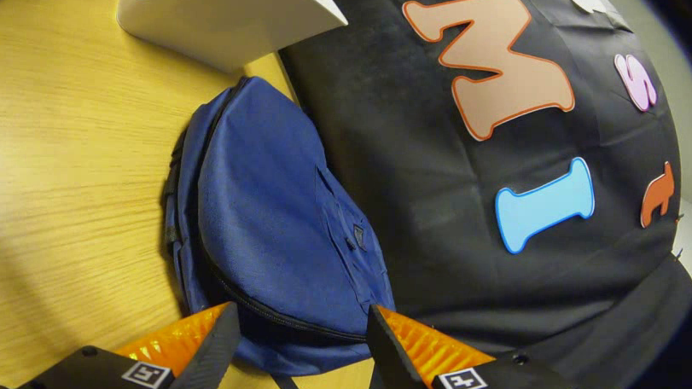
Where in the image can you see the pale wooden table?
[40, 163]

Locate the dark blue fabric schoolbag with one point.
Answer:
[270,223]

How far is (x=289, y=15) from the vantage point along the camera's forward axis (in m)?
0.23

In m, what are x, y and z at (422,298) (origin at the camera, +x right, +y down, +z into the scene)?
(0.198, 0.291, 0.620)

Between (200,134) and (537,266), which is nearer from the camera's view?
(200,134)

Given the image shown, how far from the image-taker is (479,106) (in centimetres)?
49.7

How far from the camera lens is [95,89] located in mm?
128

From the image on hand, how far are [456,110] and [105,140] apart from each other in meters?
0.58

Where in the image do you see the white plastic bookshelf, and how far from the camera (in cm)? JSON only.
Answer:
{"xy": [218, 0], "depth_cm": 16.6}

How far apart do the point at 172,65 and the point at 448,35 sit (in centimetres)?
51.8

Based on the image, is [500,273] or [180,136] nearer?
[180,136]

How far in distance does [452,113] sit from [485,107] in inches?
3.05

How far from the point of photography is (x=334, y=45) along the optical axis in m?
0.54

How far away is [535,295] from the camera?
55.1cm

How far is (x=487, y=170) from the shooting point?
52.9 cm

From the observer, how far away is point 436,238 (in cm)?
58.3

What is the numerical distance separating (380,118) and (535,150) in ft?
1.19

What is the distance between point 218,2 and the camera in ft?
0.55

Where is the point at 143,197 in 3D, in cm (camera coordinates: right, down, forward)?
(-14.6, 0.2, 15.8)

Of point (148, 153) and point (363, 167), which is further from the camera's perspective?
point (363, 167)
